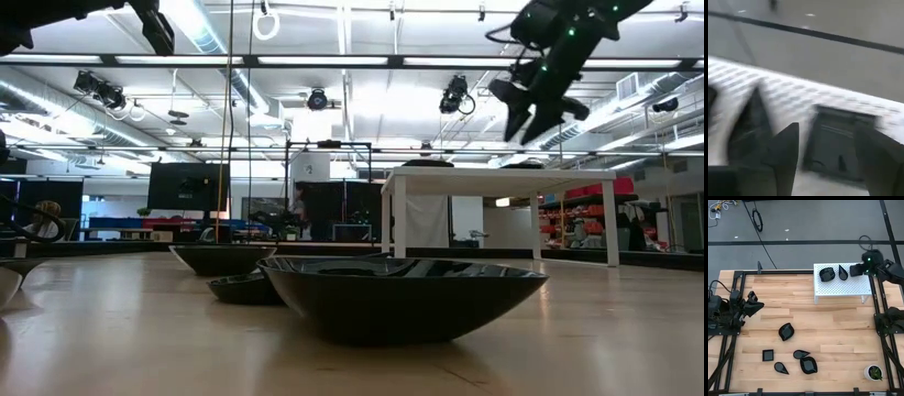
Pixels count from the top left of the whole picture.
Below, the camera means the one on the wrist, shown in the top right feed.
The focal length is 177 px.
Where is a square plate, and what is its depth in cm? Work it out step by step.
Position in the image: (839, 144)
Opposite edges: (831, 177), (845, 110)
Size in pixels = √((845 − 831)² + (177 − 110)²) = 68 px
Real size ≈ 6.3 cm
Depth = focal length × real size ÷ size in pixels = 177 × 6.3 ÷ 68 = 16.4 cm
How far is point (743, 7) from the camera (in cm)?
182.9
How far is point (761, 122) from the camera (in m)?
0.170
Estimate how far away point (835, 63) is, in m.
1.427
